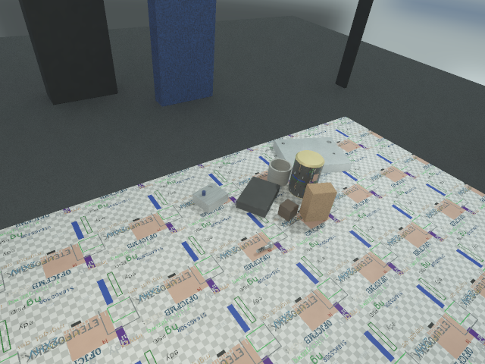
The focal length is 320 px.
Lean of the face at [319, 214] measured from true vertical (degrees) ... 0
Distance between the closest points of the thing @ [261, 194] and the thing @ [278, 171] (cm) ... 2
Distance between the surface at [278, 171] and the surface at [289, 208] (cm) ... 12
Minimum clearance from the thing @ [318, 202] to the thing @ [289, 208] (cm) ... 1
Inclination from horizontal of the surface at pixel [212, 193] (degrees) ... 0
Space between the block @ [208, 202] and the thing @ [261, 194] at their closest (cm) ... 3
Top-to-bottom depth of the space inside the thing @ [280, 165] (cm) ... 5
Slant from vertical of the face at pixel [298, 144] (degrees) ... 90
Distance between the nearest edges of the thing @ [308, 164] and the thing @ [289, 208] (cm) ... 5
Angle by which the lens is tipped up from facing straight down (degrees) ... 51
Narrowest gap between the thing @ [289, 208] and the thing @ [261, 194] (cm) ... 2
